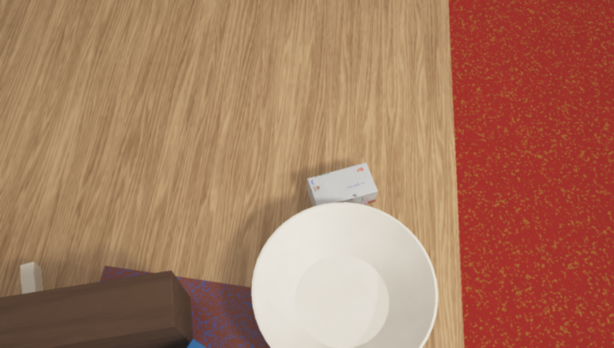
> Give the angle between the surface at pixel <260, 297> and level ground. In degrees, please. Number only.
51
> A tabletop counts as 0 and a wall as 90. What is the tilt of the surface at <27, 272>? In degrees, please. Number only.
0
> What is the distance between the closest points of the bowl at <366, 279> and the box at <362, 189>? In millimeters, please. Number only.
19
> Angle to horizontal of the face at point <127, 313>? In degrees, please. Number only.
0
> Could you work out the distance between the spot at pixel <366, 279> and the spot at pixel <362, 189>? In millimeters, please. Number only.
100
